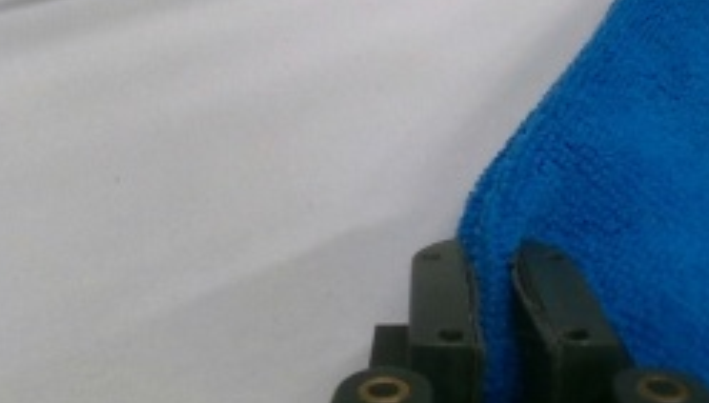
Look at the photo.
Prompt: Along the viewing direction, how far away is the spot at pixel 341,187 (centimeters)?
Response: 13.0

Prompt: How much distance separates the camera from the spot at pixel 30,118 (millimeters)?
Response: 131

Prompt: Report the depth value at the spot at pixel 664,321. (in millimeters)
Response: 96

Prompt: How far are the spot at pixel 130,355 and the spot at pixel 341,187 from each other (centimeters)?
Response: 5.1

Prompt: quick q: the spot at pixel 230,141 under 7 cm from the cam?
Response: no

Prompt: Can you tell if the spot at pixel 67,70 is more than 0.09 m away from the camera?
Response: yes

